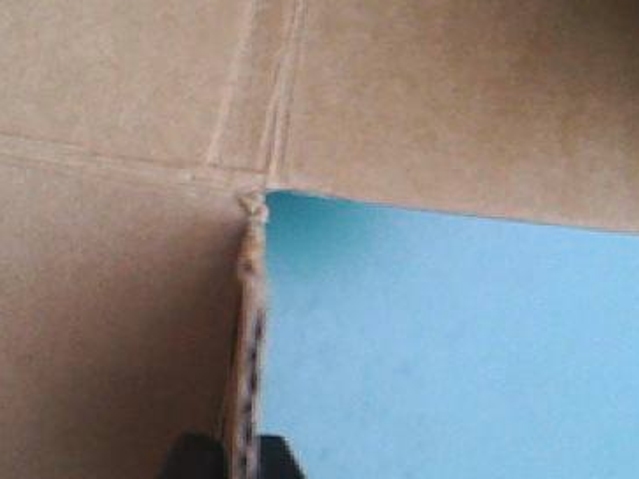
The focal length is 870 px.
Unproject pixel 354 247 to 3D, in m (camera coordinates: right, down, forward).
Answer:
(0.011, 0.002, 0.267)

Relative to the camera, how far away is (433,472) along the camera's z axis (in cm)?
27.4

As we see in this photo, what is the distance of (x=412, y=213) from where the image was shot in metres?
0.274

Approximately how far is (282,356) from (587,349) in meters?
0.102

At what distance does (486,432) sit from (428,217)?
0.230 ft

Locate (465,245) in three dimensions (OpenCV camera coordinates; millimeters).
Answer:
(45, 2, 279)

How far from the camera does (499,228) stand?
0.283 m

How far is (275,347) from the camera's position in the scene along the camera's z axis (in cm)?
25.9

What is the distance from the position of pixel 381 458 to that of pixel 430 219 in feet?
0.247

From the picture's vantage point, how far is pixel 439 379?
275mm

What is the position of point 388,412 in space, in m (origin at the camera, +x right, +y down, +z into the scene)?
(0.021, 0.053, 0.270)

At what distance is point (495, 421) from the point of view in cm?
28.1

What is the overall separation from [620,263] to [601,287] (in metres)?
0.011

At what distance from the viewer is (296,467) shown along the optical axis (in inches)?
4.21

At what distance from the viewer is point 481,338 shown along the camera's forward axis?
0.919 ft

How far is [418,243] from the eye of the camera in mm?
274
